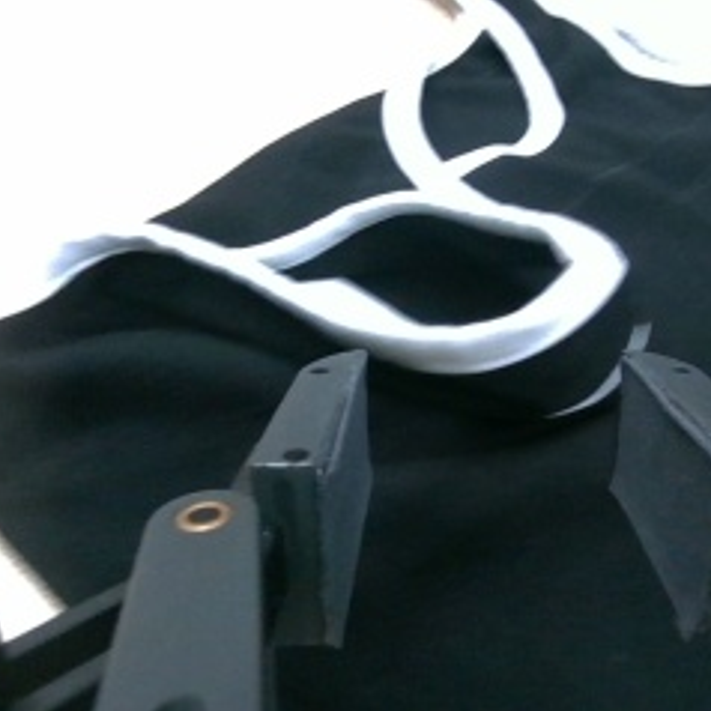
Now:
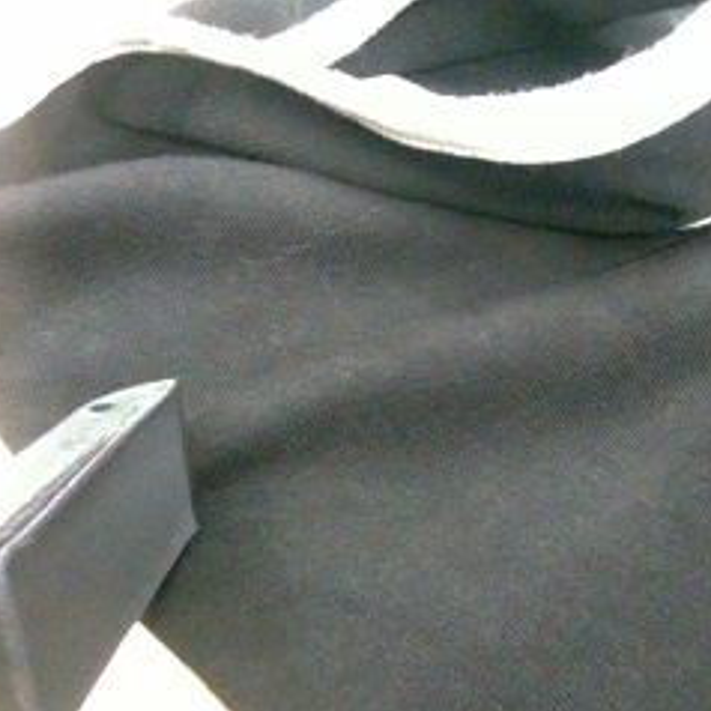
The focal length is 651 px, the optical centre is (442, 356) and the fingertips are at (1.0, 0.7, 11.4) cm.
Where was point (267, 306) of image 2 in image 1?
[227, 451]
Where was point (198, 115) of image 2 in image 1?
[185, 299]
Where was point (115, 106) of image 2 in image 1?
[116, 287]
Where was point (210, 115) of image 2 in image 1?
[195, 300]
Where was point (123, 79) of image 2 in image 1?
[127, 269]
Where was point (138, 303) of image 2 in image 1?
[126, 442]
